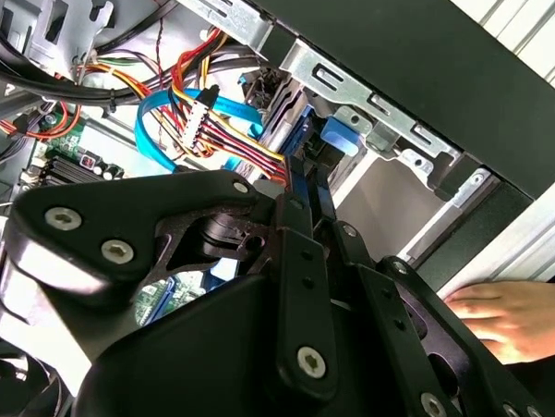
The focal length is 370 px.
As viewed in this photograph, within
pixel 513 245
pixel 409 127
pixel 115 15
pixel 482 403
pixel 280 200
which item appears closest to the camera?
pixel 482 403

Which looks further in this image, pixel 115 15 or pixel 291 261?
pixel 115 15

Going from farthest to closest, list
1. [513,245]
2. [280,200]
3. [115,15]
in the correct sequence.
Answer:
[513,245] > [115,15] > [280,200]

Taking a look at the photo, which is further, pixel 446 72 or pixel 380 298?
pixel 446 72

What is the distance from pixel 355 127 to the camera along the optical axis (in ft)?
0.51

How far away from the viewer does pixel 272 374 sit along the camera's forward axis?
6.3cm

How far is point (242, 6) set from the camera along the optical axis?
0.406 ft

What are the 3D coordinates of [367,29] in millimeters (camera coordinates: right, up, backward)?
(31, 62, -125)

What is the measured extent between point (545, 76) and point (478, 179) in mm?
225

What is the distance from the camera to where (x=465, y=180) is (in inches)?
6.19

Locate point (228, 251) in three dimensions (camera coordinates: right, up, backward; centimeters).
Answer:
(-1.5, -1.3, -11.5)

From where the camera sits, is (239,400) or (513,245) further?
(513,245)

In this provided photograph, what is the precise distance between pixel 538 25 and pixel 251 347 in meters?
0.35

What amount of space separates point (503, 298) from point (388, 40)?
0.36m

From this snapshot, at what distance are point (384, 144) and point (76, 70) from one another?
0.670 feet

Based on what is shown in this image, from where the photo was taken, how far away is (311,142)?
165mm

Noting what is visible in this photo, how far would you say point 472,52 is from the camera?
129 millimetres

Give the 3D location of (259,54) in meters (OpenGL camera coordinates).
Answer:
(-0.006, 0.057, -0.134)

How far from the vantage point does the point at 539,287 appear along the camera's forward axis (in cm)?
39.2

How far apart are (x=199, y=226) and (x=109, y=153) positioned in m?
0.24

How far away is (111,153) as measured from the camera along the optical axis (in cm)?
30.9

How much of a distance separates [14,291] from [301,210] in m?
0.08

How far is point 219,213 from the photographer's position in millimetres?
106
